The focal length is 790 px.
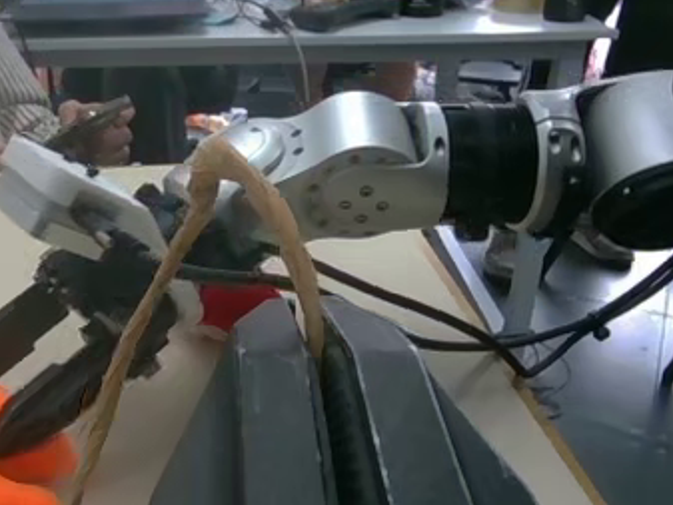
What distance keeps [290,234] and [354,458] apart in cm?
3.5

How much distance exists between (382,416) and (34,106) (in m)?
0.99

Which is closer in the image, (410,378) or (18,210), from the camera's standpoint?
(410,378)

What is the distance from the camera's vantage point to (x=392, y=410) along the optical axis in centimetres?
7.2

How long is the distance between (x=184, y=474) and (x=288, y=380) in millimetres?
13

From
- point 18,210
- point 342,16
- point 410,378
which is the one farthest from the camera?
point 342,16

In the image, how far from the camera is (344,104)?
1.187ft

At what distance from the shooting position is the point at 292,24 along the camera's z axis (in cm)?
125.1

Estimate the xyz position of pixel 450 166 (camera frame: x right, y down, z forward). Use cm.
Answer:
(5.0, -3.9, 36.6)

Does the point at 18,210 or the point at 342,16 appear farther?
the point at 342,16

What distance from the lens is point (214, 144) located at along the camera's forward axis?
10.6 cm

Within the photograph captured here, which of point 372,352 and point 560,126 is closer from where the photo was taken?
point 372,352

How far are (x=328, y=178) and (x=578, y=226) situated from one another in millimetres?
128

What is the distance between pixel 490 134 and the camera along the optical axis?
37.2 cm

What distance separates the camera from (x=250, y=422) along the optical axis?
0.07 meters

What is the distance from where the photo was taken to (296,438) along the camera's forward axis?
0.222 ft

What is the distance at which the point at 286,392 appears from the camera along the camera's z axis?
7.3 centimetres

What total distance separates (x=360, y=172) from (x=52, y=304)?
152mm

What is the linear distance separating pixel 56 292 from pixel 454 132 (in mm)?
194

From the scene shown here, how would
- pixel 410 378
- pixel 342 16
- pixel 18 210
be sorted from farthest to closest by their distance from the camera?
1. pixel 342 16
2. pixel 18 210
3. pixel 410 378

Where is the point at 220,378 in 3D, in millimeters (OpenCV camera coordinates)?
(-12, 13, 78)

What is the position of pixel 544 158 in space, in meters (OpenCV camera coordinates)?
(0.092, -0.043, 0.370)

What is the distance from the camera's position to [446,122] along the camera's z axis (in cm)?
36.9
